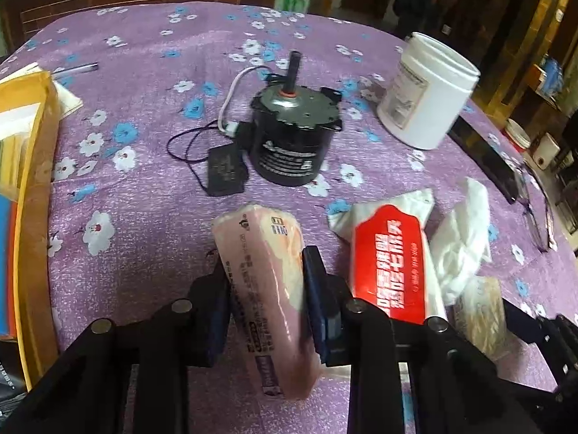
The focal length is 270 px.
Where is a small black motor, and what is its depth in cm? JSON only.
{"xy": [297, 121], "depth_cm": 16.6}
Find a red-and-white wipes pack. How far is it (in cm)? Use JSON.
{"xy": [386, 253], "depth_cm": 13.7}
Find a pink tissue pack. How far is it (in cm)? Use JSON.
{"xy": [260, 241], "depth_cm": 9.2}
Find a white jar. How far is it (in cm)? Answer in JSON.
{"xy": [420, 105], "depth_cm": 23.0}
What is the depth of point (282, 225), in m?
0.100
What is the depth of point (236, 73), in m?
0.293
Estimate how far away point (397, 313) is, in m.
0.117
